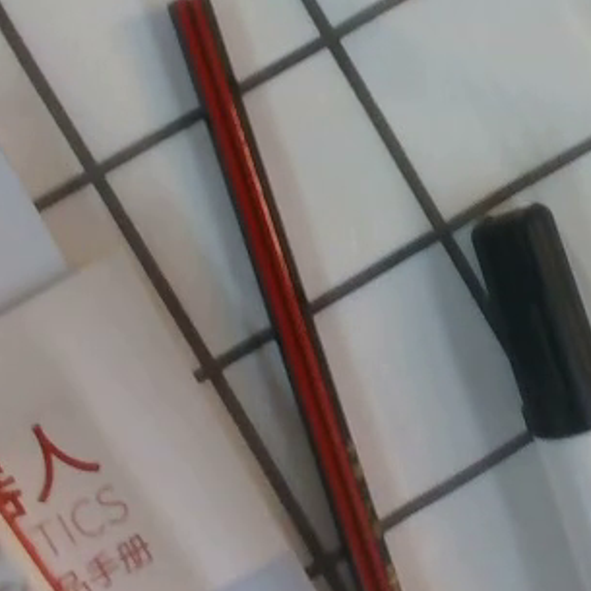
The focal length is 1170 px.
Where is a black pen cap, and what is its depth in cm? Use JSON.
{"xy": [535, 311], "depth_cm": 19.8}
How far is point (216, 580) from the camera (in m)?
0.198
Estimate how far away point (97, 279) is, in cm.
19.9
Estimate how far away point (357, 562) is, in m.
0.202
